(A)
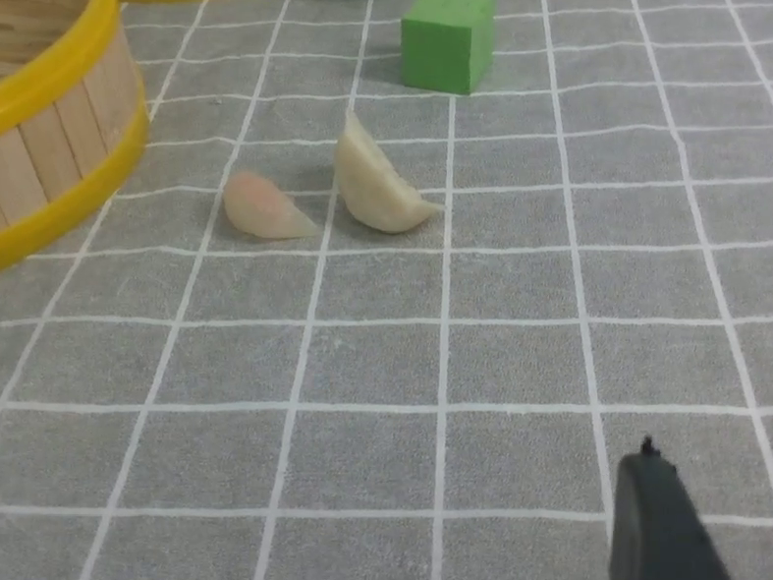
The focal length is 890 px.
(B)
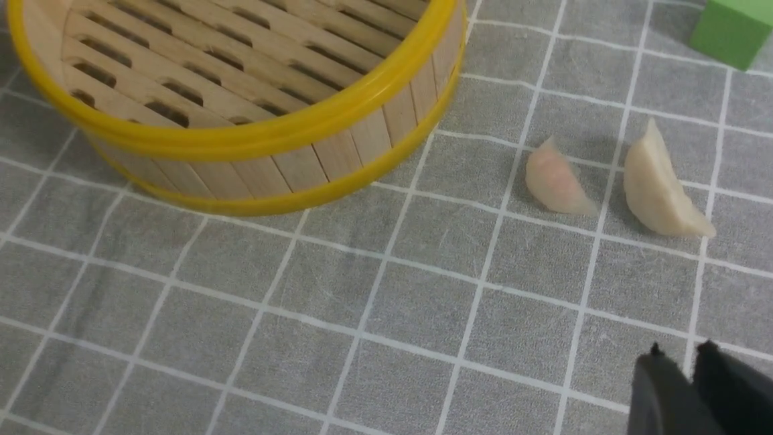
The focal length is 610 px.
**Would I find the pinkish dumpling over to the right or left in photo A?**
Left

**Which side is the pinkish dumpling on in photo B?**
Right

